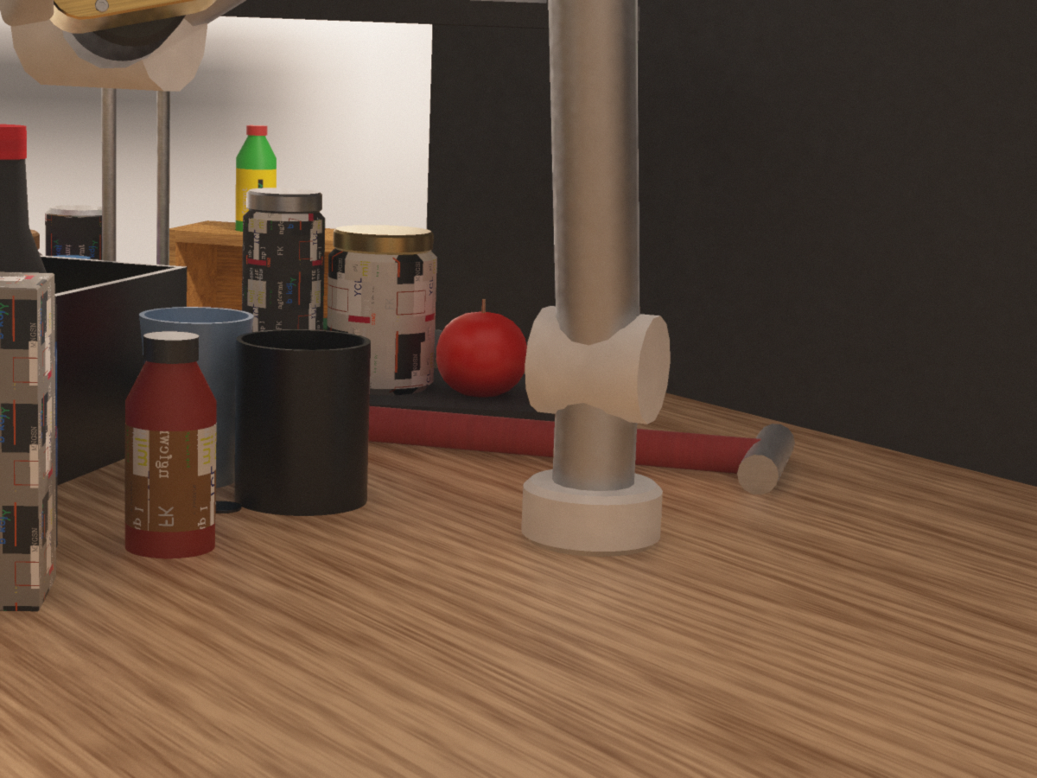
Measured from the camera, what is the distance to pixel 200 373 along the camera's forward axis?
1.06 meters

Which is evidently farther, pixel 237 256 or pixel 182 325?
pixel 237 256

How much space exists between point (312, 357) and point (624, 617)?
10.81 inches

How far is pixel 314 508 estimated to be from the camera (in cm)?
115.9

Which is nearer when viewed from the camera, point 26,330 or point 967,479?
point 26,330

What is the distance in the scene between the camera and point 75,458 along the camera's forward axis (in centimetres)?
123.0

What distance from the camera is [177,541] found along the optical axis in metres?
1.05

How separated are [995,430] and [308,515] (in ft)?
1.62

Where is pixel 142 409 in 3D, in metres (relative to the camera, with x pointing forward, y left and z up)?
(1.043, 0.204, -0.011)

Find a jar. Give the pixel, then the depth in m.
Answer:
(283, 258), 1.457 m

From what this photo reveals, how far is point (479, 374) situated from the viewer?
143.5cm

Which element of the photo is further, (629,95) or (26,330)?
(629,95)

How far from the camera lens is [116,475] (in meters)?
1.24

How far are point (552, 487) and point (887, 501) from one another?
0.27 meters

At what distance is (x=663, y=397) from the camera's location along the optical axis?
1122 millimetres

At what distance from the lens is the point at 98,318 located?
1.24 metres

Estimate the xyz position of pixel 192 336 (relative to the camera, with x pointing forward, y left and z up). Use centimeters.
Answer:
(105.8, 17.9, 2.9)

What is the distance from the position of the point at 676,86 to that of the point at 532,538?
0.58 m
